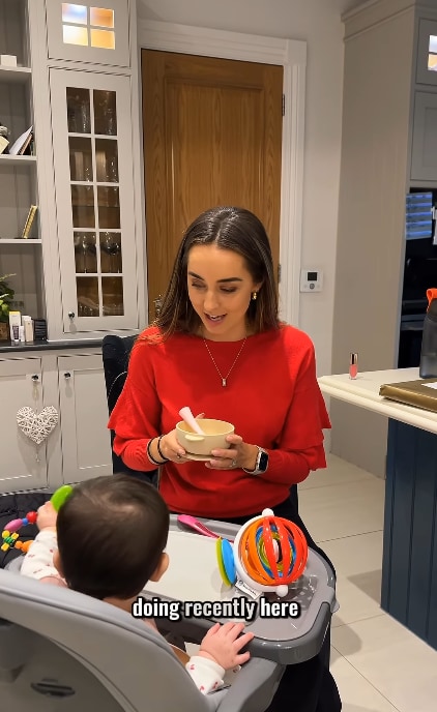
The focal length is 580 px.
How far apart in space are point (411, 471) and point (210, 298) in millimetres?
1107

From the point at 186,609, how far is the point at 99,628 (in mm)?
367

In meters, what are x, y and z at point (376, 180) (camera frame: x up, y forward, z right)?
(0.96, 3.17, 0.86)

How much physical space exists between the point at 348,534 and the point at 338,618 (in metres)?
0.62

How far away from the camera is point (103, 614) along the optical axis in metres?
0.55

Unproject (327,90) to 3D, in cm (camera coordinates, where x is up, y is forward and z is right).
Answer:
(154, 338, 63)

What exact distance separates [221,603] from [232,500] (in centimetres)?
38

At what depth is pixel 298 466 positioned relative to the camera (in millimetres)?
1269

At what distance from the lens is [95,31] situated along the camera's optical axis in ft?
8.65

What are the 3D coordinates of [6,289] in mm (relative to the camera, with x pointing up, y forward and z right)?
(333, 2900, -1056)

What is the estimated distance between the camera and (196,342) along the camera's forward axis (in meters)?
1.32

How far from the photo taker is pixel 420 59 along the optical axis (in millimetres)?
2855

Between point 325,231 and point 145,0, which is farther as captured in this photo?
point 325,231

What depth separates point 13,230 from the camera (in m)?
2.97

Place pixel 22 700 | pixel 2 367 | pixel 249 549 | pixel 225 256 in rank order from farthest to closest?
pixel 2 367
pixel 225 256
pixel 249 549
pixel 22 700

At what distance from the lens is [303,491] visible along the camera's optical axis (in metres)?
3.16

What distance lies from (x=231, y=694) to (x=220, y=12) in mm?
3250

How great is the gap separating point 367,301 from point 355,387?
5.07ft

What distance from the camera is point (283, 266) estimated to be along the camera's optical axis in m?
3.47

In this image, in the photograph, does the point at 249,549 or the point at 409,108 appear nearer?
the point at 249,549

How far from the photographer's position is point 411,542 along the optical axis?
1.96 m

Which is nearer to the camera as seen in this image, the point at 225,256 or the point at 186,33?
the point at 225,256

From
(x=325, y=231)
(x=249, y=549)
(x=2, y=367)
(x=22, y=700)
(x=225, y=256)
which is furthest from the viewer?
(x=325, y=231)
